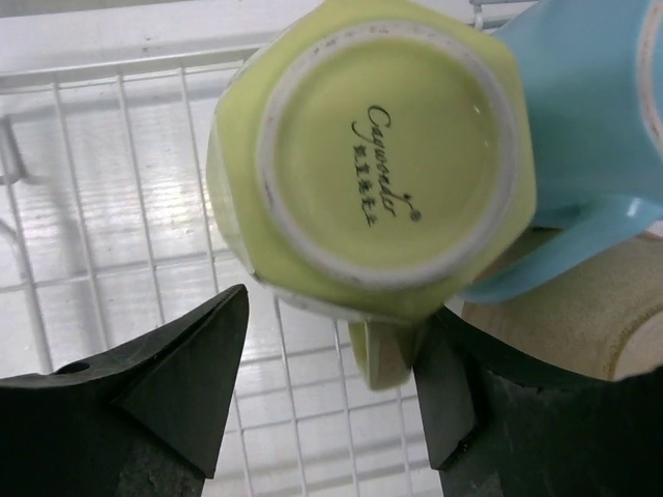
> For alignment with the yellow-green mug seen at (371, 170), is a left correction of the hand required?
No
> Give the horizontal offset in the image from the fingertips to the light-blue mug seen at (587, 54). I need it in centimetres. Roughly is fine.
Right by 6 centimetres
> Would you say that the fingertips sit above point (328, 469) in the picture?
Yes
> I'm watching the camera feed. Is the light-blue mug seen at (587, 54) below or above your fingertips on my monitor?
Above
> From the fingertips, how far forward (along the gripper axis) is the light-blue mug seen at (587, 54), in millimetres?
13 millimetres
